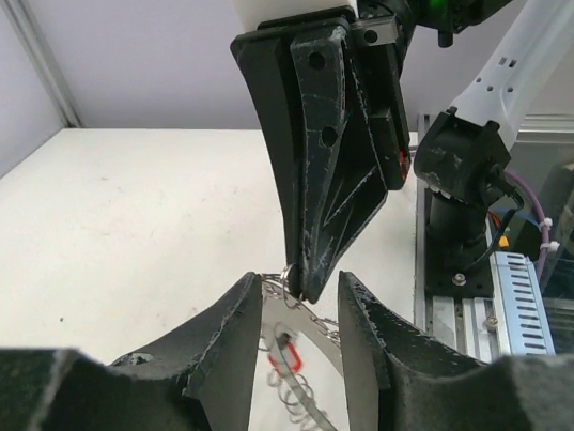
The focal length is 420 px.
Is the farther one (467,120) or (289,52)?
(467,120)

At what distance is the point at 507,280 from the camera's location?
1.446 feet

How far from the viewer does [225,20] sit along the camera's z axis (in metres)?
0.713

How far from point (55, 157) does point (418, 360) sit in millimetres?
850

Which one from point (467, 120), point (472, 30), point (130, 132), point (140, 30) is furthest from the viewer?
point (130, 132)

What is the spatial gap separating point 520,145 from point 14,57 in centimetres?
90.2

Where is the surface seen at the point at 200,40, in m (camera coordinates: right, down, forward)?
(-0.151, -0.306, 0.746)

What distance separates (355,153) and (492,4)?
0.150 meters

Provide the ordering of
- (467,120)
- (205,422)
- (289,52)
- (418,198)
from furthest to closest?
1. (418,198)
2. (467,120)
3. (289,52)
4. (205,422)

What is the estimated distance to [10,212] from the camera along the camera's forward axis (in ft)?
2.175

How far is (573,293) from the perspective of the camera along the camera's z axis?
41.6cm

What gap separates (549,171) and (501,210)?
5.04 inches

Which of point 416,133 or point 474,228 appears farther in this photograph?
point 416,133

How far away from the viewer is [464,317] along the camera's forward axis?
41.6cm

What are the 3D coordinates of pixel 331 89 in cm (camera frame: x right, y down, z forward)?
(2.0, -5.4, 18.2)

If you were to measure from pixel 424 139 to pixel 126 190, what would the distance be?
0.461m

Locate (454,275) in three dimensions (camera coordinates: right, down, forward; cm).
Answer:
(18.3, 6.5, 44.7)

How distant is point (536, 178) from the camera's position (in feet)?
1.873

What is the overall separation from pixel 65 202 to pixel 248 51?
1.893 ft

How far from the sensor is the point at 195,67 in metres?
0.783

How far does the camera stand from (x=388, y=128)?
211 mm

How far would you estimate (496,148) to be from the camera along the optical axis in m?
0.399

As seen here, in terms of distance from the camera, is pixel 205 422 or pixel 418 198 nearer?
pixel 205 422
